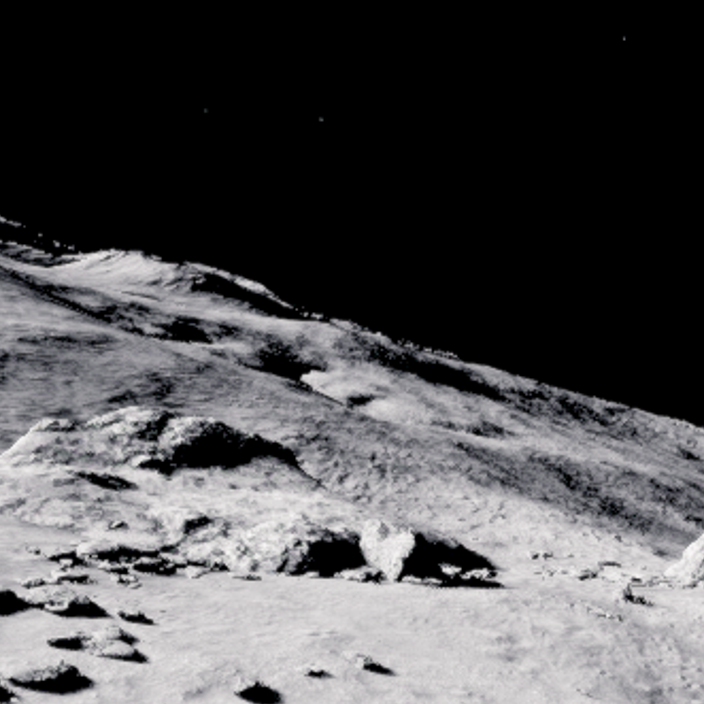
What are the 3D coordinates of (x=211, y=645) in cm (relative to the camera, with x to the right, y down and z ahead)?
(-269, 566, 1220)

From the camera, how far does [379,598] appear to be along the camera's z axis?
1958 centimetres

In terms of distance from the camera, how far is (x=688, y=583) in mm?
28938

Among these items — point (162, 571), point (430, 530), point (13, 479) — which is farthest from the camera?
point (430, 530)

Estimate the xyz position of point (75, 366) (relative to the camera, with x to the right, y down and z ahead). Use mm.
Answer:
(-32160, 1997, 74926)

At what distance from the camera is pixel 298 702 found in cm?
1007

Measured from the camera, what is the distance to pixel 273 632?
13802 millimetres

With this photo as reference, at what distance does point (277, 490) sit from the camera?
40692mm

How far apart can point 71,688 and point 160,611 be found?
16.7 ft

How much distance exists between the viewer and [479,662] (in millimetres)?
14173

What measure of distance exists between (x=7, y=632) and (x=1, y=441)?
36.8 m

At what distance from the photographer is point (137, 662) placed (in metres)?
10.6

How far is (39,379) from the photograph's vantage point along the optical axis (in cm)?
6521

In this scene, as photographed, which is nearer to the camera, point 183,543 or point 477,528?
point 183,543

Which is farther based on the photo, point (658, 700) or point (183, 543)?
point (183, 543)

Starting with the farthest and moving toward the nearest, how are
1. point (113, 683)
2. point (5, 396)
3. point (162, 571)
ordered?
point (5, 396)
point (162, 571)
point (113, 683)

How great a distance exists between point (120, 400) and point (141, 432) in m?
25.2

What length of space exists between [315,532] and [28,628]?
1555cm

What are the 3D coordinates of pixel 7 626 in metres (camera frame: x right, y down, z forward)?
(-6.40, 5.14, 11.34)

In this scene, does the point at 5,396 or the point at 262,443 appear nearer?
the point at 262,443

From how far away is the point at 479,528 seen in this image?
2013 inches

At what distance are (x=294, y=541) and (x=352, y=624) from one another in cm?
951

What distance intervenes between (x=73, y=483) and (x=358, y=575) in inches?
565
